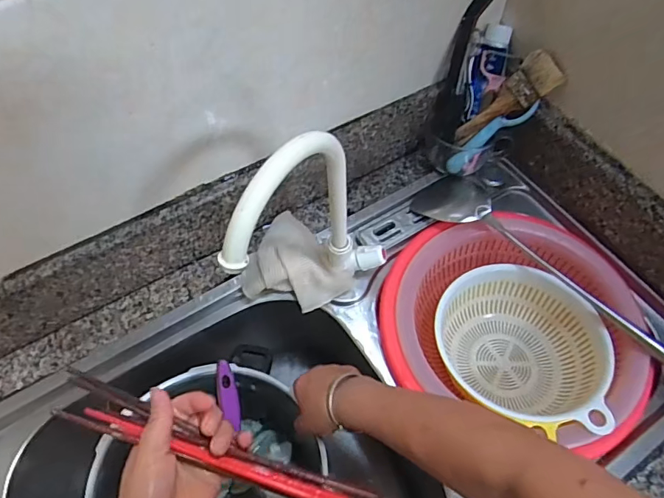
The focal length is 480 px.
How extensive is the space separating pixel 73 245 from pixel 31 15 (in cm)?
25.7

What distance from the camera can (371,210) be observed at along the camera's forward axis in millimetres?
677

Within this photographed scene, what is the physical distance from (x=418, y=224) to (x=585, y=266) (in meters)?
0.228

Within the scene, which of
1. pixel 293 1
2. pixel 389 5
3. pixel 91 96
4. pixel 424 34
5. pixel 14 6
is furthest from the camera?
pixel 424 34

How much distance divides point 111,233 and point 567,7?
615 mm

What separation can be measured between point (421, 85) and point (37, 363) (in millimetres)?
607

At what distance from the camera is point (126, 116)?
450 mm

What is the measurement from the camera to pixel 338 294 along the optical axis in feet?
1.997

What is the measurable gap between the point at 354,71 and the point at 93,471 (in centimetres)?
54.3

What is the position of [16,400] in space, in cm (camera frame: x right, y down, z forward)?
(-35.9, 17.2, 54.8)

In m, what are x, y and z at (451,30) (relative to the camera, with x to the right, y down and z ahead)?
(0.157, -0.286, 0.621)

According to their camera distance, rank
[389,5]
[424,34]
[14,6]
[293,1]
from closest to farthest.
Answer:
[14,6] → [293,1] → [389,5] → [424,34]

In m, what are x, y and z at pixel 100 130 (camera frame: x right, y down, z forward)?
(-0.214, -0.110, 0.445)

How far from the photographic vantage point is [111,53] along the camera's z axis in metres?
0.400

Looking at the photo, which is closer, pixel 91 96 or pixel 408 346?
pixel 91 96

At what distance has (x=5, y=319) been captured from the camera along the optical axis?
1.751ft

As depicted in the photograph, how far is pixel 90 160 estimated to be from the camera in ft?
1.525

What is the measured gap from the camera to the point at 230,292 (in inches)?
23.75

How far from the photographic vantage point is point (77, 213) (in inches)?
19.87

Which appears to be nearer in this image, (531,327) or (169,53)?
(169,53)

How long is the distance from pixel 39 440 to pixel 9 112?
0.376 meters

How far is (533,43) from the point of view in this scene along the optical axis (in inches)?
25.58

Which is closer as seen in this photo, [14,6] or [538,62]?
[14,6]
